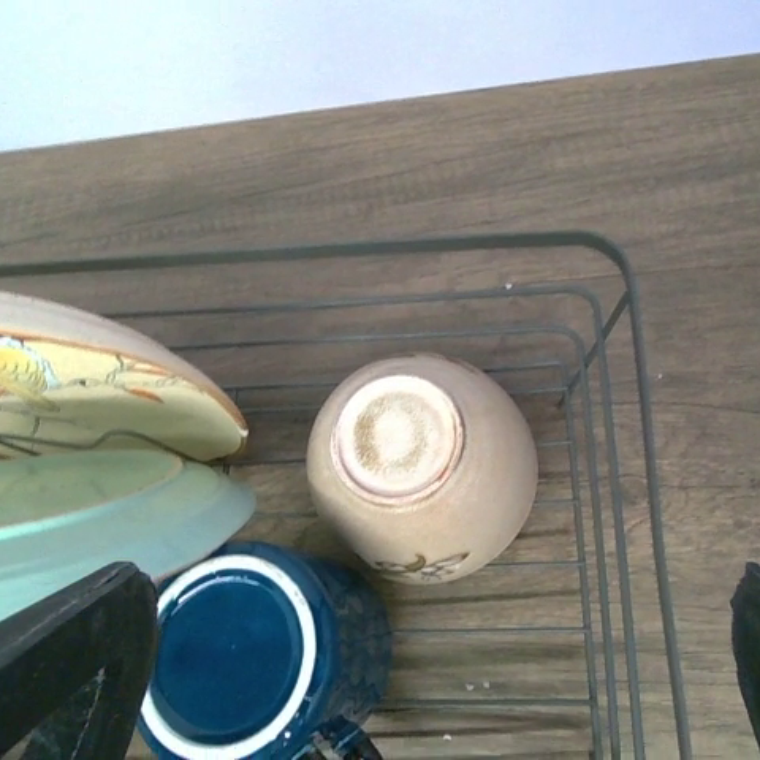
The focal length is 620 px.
**Question:** Would the part of the bird plate at (56, 380) be in the half of this photo touching the neighbouring image if the neighbour went on the left?
A: no
B: yes
**Answer:** B

**Question:** If this photo were flipped top-to-bottom, on which side of centre would the bird plate at (56, 380) be: right or left?
A: left
B: right
**Answer:** A

